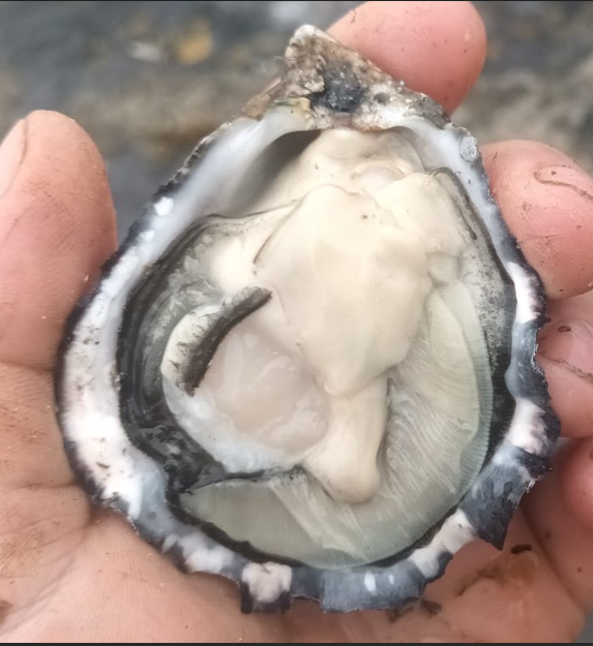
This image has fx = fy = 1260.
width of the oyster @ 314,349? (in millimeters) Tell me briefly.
69 mm

